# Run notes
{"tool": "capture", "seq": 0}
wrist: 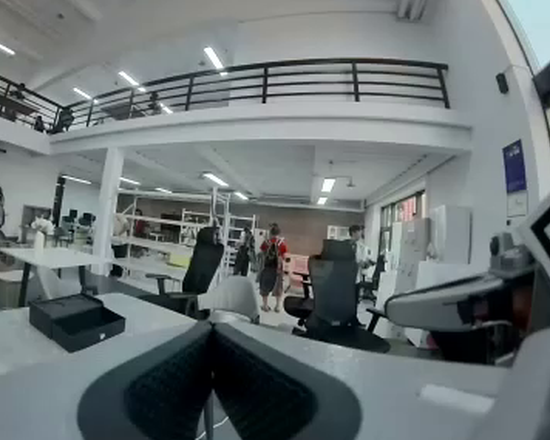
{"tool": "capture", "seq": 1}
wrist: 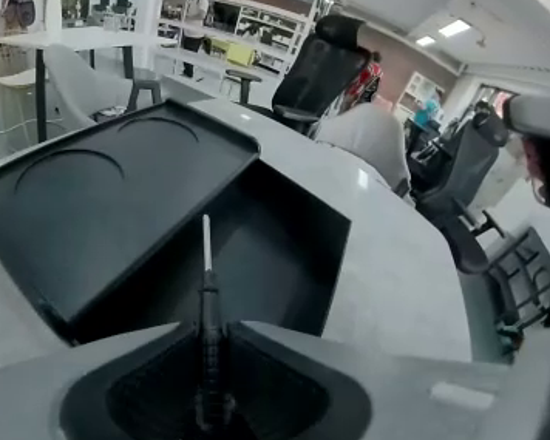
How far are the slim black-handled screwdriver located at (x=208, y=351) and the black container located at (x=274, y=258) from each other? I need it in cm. 17 cm
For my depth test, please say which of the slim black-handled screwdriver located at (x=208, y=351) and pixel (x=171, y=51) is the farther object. pixel (x=171, y=51)
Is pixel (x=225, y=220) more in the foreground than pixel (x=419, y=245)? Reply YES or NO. YES
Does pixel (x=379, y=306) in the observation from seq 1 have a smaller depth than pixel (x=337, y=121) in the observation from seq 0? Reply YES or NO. YES
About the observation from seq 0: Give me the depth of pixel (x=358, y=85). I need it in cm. 313 cm
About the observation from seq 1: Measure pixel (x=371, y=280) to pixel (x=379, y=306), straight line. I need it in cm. 4 cm
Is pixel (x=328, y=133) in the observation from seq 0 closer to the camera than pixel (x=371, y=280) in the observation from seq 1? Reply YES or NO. NO
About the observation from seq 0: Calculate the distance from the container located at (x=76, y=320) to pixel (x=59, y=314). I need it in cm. 7 cm
